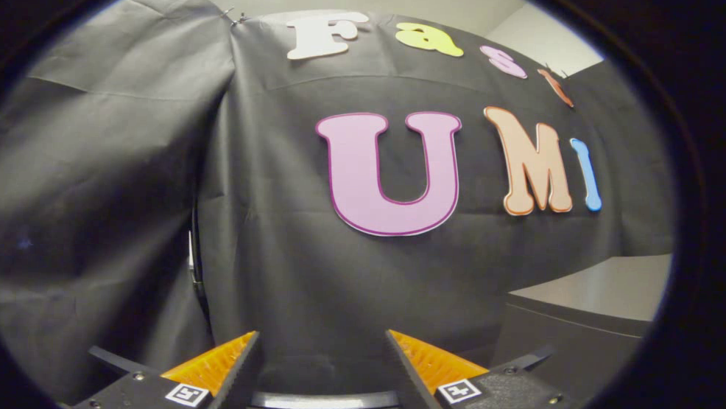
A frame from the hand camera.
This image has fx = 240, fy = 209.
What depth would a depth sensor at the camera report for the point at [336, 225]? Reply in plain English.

From the viewpoint of this photo, the point at [336, 225] is 39.1 centimetres away.

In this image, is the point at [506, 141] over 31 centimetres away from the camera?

Yes

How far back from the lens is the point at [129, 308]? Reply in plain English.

Looking through the camera, the point at [129, 308] is about 19.1 centimetres away.

